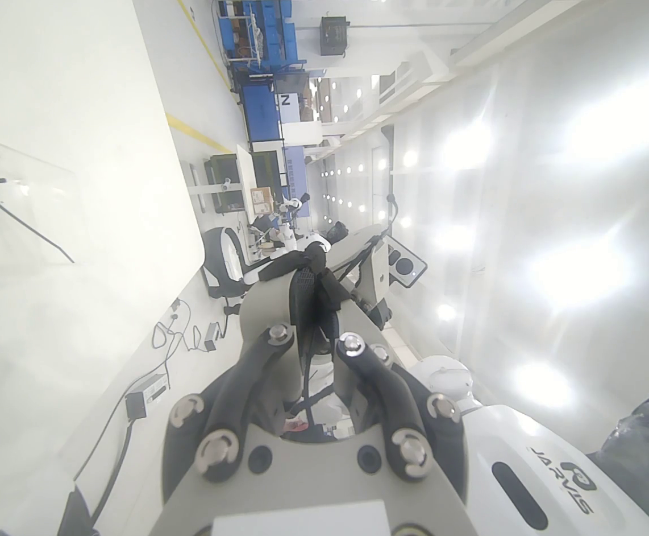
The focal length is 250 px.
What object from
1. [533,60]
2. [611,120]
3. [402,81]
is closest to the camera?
[611,120]

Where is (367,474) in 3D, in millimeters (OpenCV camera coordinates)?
(10, 49, 58)

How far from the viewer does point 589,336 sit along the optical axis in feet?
10.083

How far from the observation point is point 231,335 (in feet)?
9.768

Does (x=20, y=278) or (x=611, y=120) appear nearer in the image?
(x=20, y=278)

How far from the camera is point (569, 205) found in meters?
3.163

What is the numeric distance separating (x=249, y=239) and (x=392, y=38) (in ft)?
14.339

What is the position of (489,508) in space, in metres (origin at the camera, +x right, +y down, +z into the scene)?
(0.204, 0.299, 0.303)

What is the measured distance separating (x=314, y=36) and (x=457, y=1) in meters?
2.318

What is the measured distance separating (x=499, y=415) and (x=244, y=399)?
499mm

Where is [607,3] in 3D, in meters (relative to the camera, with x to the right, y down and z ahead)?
(2.887, -2.676, 2.741)

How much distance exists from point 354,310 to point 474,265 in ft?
16.269

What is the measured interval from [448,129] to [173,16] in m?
4.263

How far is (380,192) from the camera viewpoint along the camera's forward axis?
20.972 ft

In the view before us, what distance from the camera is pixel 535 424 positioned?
1.301ft

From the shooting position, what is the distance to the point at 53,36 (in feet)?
1.038

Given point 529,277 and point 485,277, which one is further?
point 485,277

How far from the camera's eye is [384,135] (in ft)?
20.264

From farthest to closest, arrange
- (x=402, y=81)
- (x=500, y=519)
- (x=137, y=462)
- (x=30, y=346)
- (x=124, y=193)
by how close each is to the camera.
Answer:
(x=402, y=81), (x=137, y=462), (x=124, y=193), (x=500, y=519), (x=30, y=346)

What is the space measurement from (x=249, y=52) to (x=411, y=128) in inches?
135.67

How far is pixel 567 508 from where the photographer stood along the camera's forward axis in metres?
0.279

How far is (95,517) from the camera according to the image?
93.6 centimetres
